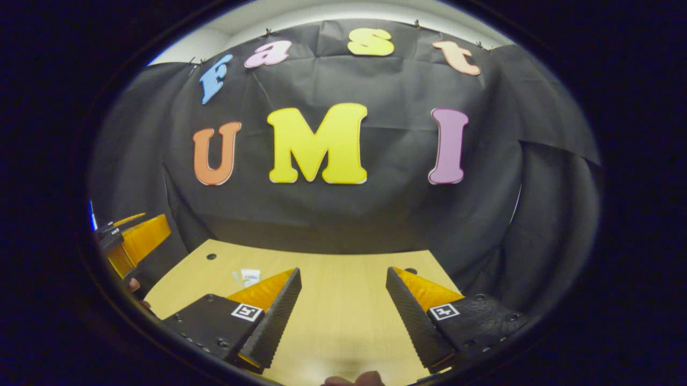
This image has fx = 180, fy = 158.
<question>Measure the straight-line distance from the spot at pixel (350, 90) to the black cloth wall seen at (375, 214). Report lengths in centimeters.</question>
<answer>around 49.0 centimeters</answer>
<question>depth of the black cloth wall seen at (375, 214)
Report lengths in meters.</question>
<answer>around 0.593 meters</answer>
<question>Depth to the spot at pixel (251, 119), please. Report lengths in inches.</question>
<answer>around 20.7 inches</answer>
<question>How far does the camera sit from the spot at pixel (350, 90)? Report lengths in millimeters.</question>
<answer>around 459 millimeters</answer>
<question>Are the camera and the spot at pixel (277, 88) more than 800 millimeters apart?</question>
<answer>nope</answer>
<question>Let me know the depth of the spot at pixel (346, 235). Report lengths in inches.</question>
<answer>around 25.1 inches</answer>
